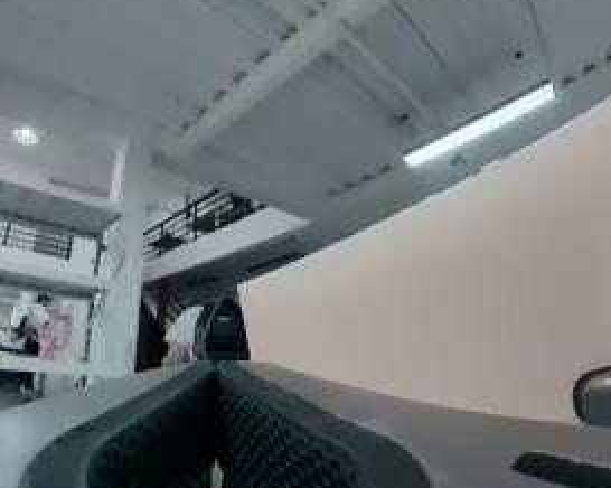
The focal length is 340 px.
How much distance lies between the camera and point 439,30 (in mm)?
2011

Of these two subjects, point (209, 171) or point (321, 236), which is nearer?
point (209, 171)

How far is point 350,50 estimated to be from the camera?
6.899ft

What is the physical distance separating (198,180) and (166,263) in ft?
10.742

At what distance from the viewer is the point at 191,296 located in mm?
5814

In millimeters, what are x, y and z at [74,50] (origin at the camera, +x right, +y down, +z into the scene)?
(-1446, -1263, 1622)

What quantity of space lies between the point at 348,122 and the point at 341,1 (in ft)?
4.065

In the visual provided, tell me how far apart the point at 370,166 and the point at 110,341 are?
2.954 meters

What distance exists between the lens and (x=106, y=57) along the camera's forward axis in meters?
1.744

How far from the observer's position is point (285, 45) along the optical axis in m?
1.915

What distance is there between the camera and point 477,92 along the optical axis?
264.8 cm

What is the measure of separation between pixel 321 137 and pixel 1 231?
622.7cm

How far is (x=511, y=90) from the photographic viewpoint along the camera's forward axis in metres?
2.650

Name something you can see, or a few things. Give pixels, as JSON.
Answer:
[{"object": "box", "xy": [489, 276]}]

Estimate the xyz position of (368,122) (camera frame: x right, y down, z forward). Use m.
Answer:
(0.570, -1.032, 2.875)

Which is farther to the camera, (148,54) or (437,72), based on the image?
(437,72)

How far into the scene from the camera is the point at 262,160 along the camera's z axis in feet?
10.702

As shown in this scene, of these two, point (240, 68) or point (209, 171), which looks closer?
point (240, 68)
